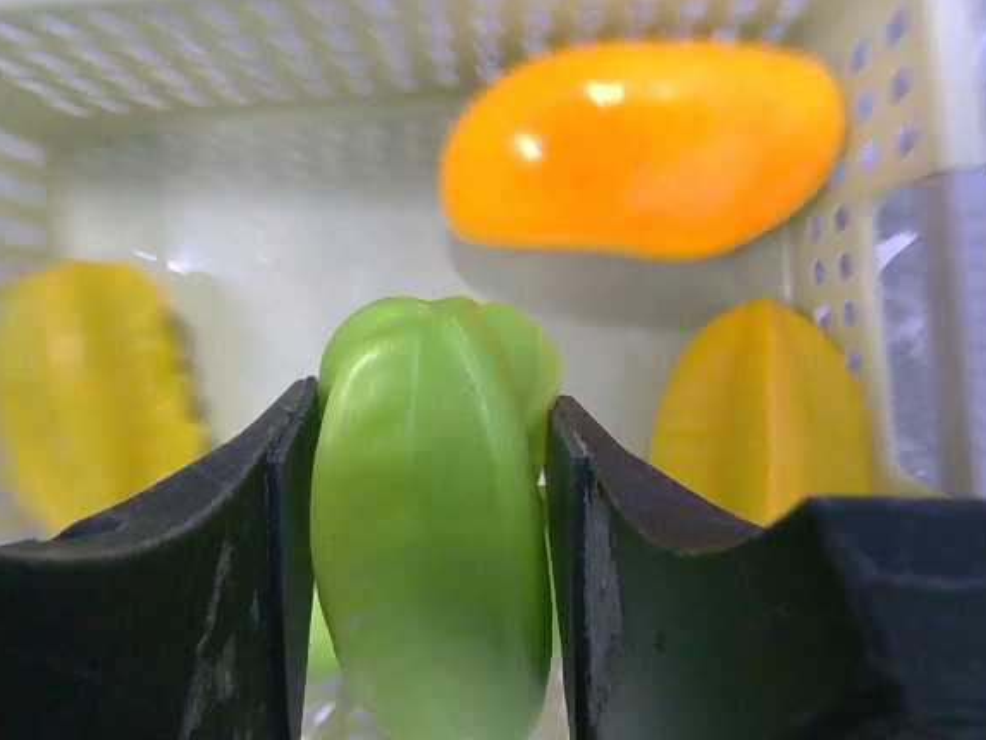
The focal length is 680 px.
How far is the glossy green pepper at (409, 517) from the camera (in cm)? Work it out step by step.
Real size ≈ 3.8 cm
Opposite edges: (313, 515), (543, 522)
Size in the image = √((543 − 313)² + (522 − 515)²) = 230 px
Distance from the camera = focal length × real size ÷ size in the image = 680 × 3.8 ÷ 230 = 11.2 cm
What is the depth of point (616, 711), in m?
0.081
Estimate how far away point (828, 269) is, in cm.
21.4
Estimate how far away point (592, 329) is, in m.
0.241
